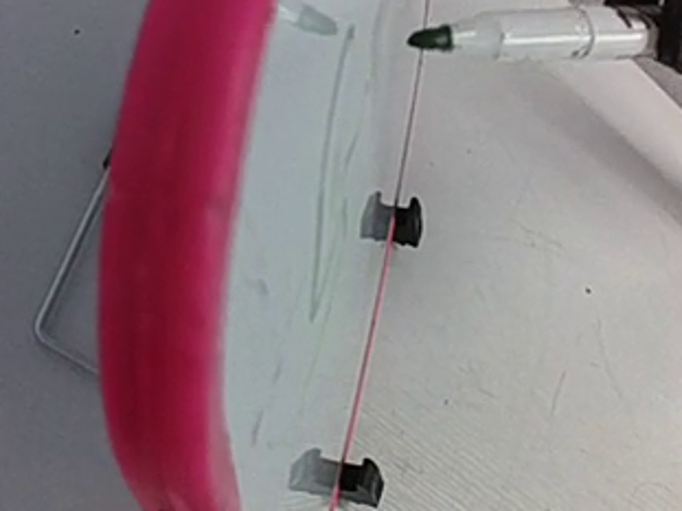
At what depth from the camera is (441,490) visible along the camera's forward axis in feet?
1.220

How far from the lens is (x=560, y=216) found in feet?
1.750

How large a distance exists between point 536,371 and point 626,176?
25.1cm

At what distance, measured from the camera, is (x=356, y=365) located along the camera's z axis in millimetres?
381

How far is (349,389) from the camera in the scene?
1.218 ft

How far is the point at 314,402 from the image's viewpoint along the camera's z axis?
343 mm

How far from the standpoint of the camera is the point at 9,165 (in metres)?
0.328

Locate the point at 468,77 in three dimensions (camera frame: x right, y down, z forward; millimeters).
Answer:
(99, -134, 556)

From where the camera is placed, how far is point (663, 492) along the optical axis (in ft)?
1.508

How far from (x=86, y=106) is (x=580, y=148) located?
15.82 inches

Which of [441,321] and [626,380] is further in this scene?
[626,380]

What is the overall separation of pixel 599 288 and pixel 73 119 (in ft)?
1.223

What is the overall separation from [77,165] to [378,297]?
174mm

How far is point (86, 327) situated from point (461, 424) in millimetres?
206

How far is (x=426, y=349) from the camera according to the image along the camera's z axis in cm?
40.9

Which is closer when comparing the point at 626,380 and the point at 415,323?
the point at 415,323

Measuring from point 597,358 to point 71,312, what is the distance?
0.341 m

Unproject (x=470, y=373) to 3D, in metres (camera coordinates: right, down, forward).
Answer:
(0.074, 0.067, 0.418)

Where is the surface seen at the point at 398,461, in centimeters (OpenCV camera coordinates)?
(3.0, 10.3, 36.7)

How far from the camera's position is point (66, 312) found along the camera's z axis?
312mm
